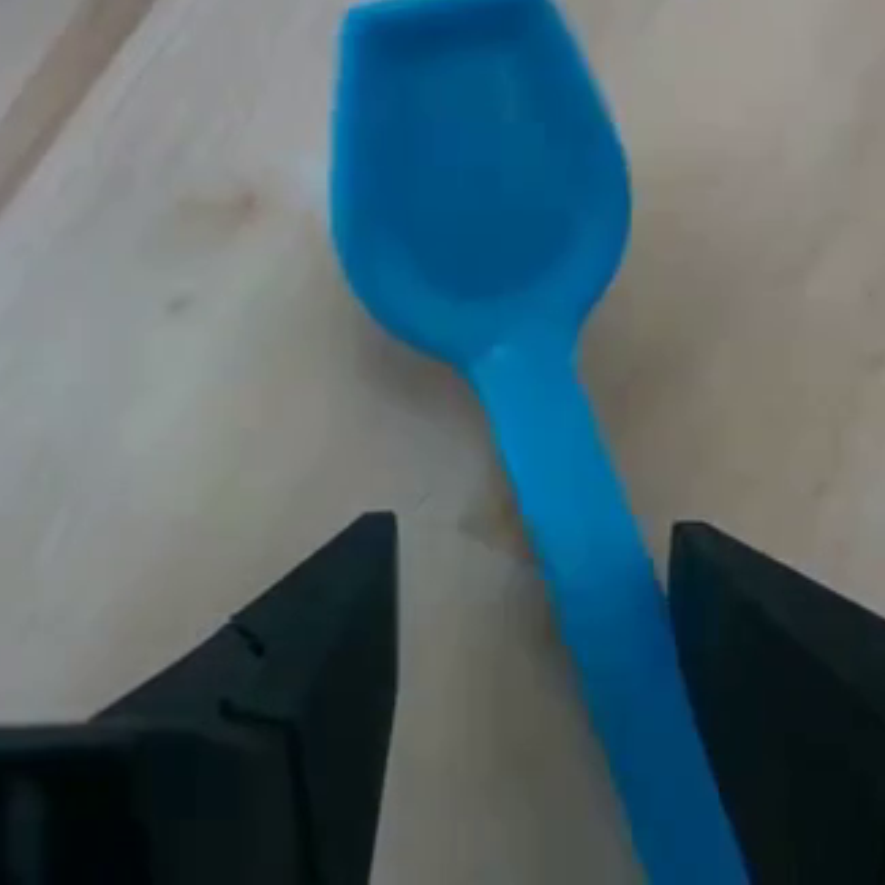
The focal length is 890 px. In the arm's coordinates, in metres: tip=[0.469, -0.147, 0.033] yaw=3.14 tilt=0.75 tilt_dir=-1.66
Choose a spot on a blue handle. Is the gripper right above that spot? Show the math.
Blue handle: pixel (600, 573)
Where the gripper would land: (540, 566)
Error right in the image ≈ 0.008 m
Error up in the image ≈ -0.001 m
Image right, in the arm's axes = (cos(yaw), sin(yaw)) = (cos(3.14), sin(3.14)) = (-1.000, 0.002)
Image up, in the arm's axes = (-sin(yaw), cos(yaw)) = (-0.002, -1.000)
Move = error right · image right + error up · image up = 0.008 · (-1.000, 0.002) + (-0.001) · (-0.002, -1.000) = (-0.008, 0.001) m
Goal = tip + move = (0.469, -0.147) + (-0.008, 0.001) = (0.461, -0.146) m
Length of the move = √((-0.008)² + 0.001²) = 0.008 m
Lined up (within 0.02 m)? 0.008 < 0.02, so yes
